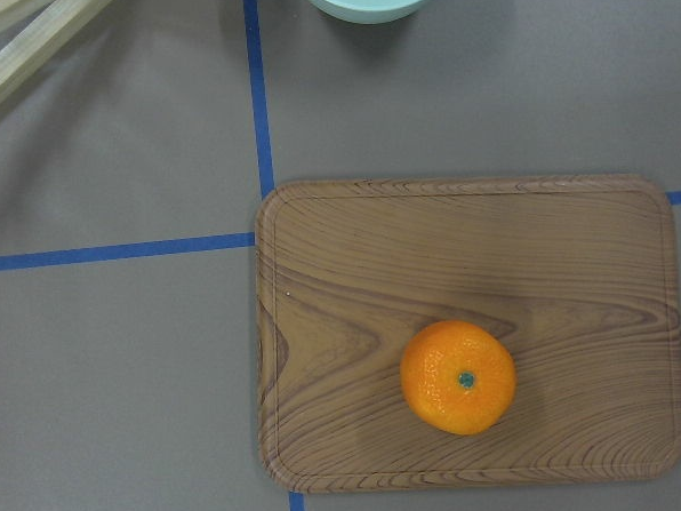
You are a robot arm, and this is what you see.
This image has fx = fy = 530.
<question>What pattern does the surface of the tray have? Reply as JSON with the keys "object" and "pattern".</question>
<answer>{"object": "tray", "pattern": "wood grain"}</answer>
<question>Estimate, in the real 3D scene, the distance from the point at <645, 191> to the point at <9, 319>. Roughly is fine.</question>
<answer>18 inches.</answer>
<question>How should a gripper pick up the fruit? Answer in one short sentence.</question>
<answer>Grip it gently around its sides so the soft skin isn't squashed.</answer>
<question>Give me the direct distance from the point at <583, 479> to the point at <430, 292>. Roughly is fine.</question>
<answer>7 inches.</answer>
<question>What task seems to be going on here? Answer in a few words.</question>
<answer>Picking or placing a piece of fruit</answer>
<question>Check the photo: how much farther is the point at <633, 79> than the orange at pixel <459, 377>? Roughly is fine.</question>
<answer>3 inches.</answer>
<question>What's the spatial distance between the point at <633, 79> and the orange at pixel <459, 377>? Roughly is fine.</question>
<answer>11 inches.</answer>
